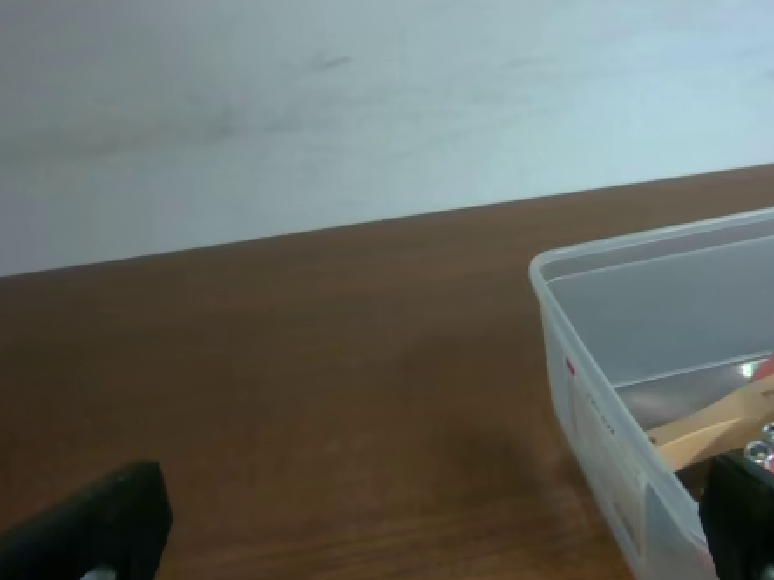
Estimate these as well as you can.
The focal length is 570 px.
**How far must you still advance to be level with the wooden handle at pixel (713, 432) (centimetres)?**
15 centimeters

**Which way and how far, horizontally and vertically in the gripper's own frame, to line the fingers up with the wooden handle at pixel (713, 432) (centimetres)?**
right 14 centimeters, then down 12 centimeters

